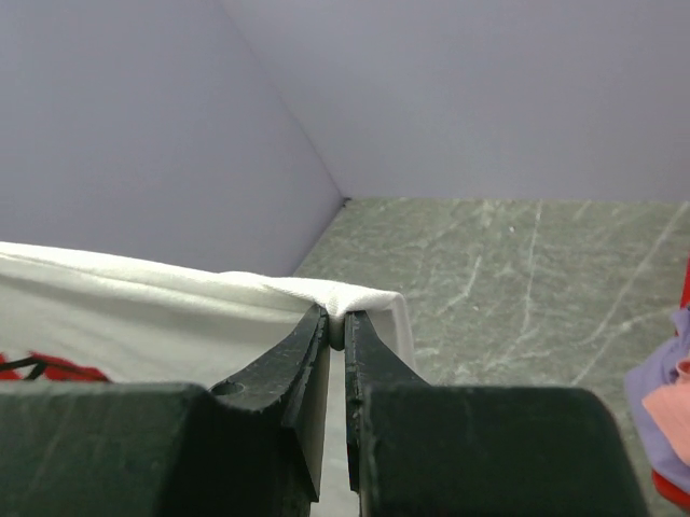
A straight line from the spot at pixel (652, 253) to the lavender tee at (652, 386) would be 29.0 cm long.
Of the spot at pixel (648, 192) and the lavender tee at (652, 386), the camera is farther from the spot at pixel (648, 192).
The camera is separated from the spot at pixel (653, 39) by 56.6 cm.
